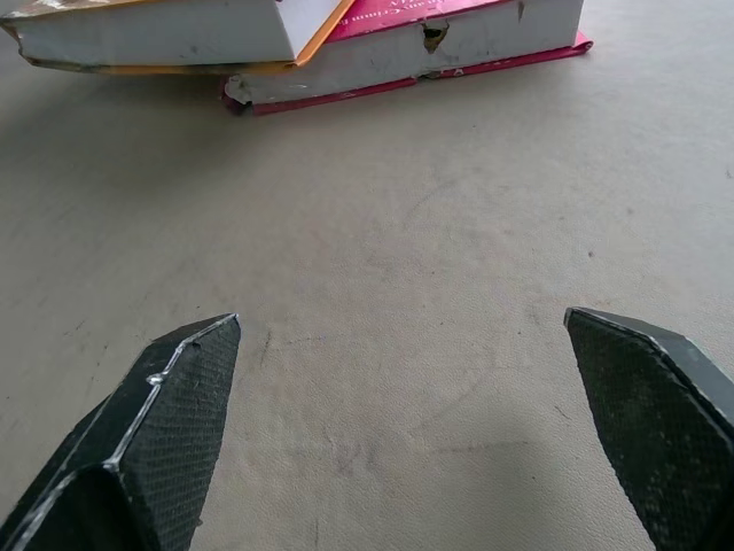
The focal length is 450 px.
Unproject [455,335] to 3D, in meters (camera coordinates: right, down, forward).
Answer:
(0.026, 0.017, 0.126)

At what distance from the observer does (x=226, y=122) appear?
224 mm

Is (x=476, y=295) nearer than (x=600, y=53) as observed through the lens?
Yes

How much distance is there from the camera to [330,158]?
186mm

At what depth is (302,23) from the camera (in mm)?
173

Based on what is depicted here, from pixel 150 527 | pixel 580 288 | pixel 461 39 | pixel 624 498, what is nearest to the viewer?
pixel 150 527

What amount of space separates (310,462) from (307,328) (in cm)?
3.9

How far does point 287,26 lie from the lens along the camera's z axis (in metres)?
0.17

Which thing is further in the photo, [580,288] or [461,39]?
[461,39]

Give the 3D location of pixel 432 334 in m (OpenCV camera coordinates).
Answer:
(0.020, 0.017, 0.127)

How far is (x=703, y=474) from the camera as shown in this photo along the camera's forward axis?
6.0 centimetres

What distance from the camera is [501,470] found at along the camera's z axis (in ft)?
0.33

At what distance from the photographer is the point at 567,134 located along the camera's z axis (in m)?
0.17

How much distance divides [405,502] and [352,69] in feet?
0.59

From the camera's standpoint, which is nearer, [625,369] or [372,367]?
[625,369]

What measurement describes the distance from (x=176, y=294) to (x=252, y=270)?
1.09 inches

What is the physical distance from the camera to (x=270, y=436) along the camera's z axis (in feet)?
0.38

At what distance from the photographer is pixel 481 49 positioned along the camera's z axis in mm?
198

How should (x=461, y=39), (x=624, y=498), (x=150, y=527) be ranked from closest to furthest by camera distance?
(x=150, y=527)
(x=624, y=498)
(x=461, y=39)

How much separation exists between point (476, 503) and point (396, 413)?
27 mm

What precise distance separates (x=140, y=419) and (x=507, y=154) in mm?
152

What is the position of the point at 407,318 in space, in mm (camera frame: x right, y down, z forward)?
(14, 13, 132)

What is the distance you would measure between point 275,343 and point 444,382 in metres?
0.05
